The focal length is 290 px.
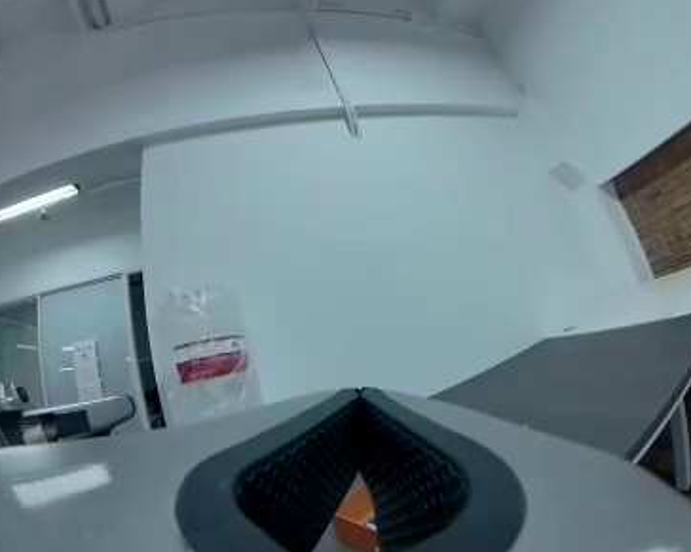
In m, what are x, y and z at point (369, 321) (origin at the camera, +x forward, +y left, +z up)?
(1.045, -0.085, -0.167)

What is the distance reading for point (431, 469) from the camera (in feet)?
0.228

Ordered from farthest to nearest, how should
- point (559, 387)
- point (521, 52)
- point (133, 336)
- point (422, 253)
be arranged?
1. point (133, 336)
2. point (521, 52)
3. point (422, 253)
4. point (559, 387)

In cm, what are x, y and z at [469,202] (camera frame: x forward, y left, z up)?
(123.7, -57.7, 34.1)

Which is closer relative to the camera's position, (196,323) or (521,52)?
(196,323)

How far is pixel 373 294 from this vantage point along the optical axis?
3.512 feet

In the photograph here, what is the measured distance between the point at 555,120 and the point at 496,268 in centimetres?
109.6

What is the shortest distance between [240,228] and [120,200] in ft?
8.607

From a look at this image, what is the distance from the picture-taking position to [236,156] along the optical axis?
1.129 meters

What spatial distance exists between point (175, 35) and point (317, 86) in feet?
3.226

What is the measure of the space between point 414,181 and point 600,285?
1.177 meters

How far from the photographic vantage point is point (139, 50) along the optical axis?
1.163 metres

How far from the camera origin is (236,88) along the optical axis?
116.8 cm

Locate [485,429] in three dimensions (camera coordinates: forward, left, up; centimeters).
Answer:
(7.4, -4.0, -4.6)

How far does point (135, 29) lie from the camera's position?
1.201 m

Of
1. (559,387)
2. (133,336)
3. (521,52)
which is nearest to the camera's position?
(559,387)

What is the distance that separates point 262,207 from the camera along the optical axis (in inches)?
42.97

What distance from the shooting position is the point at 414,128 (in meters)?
1.305

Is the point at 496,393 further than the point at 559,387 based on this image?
Yes

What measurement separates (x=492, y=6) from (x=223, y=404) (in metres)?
2.674

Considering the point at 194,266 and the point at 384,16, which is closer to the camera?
the point at 194,266

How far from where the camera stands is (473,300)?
1117 mm

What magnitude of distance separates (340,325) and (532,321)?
849 millimetres
